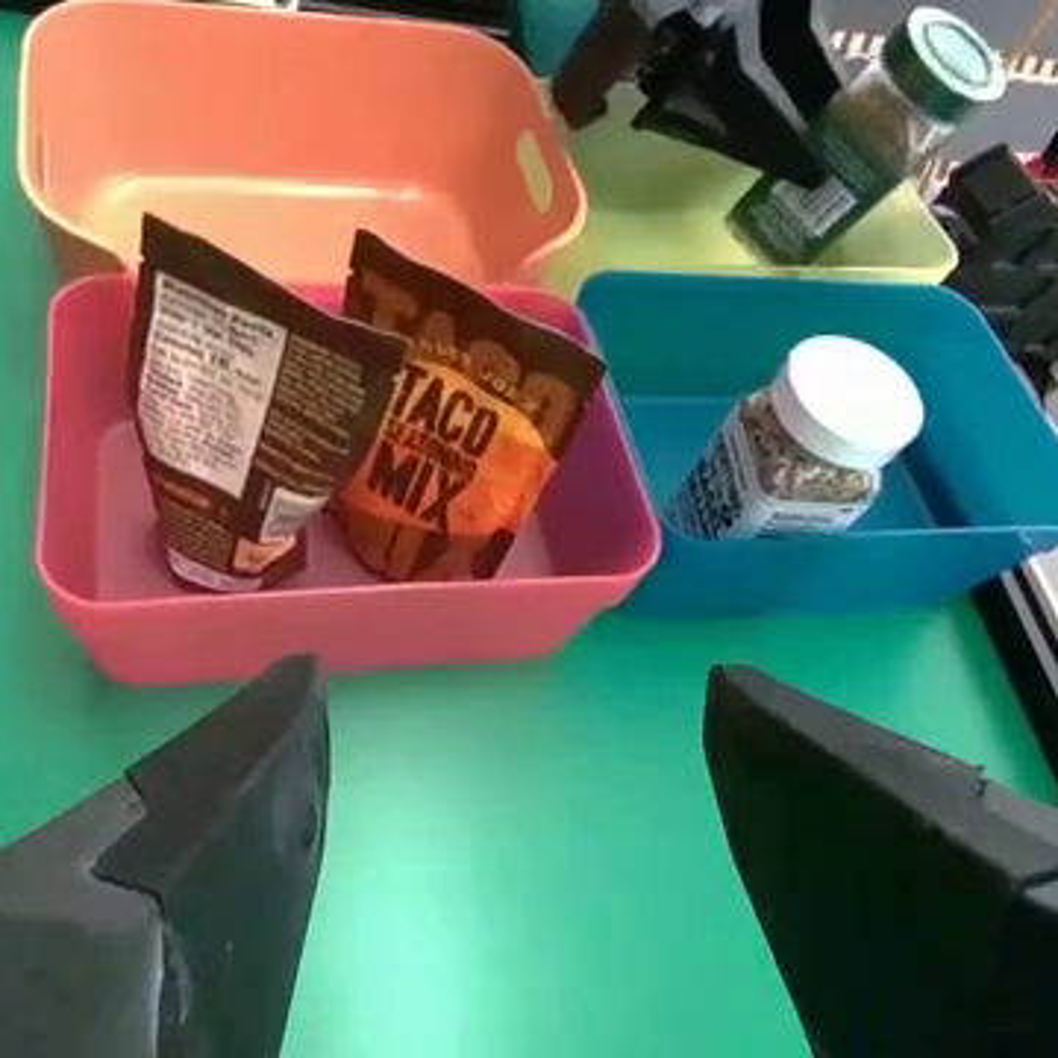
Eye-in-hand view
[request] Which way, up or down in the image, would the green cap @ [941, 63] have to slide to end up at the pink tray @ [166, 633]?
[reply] down
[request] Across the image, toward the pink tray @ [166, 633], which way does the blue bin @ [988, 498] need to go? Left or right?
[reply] left
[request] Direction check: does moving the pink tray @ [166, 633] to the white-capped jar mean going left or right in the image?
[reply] right
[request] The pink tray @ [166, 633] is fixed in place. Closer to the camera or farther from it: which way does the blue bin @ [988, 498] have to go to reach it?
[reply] closer
